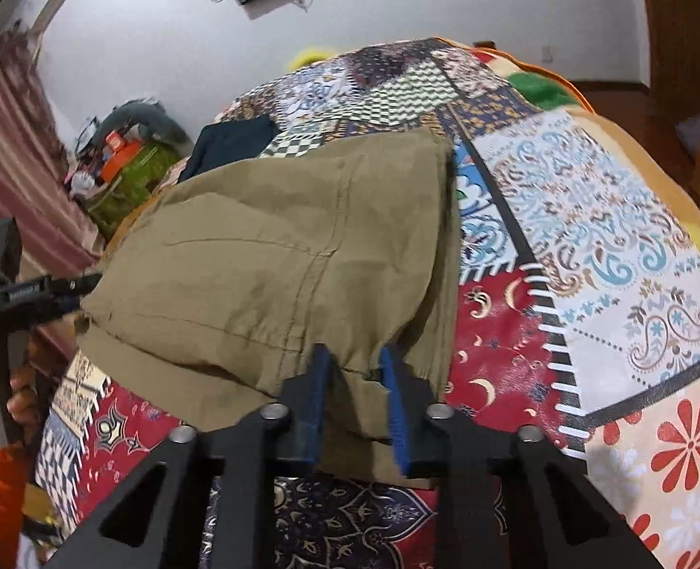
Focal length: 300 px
Which of these is closer to the viewer: the surface at (552, 224) or the surface at (402, 45)? Format: JSON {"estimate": "surface at (552, 224)"}
Do you think the surface at (222, 141) or the bedspread at pixel (604, 251) is closer to the camera? Format: JSON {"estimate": "bedspread at pixel (604, 251)"}
Could you tell me how far apart the surface at (326, 362) and the bedspread at pixel (604, 251) really are? Answer in cm. Format: JSON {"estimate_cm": 15.1}
Need depth of the surface at (172, 114) from the camera. Answer in cm. Format: JSON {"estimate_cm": 136.9}
What is the true 3D distance from the surface at (460, 451) to the surface at (172, 114)? Answer in cm. Format: JSON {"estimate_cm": 201.3}
At what distance from the camera does the surface at (326, 362) appear? Answer in cm. Format: JSON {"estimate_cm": 10.2}
